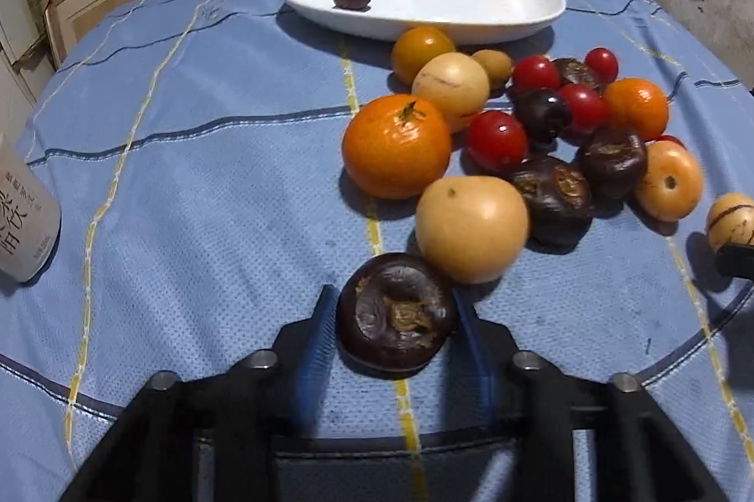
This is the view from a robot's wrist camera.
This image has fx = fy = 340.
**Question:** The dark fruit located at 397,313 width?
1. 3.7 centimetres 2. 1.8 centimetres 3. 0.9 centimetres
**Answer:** 1

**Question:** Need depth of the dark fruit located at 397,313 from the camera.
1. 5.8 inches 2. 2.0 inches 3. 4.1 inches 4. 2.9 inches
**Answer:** 3

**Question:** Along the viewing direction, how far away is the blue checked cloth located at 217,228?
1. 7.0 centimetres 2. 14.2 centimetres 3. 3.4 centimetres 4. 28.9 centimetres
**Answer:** 2

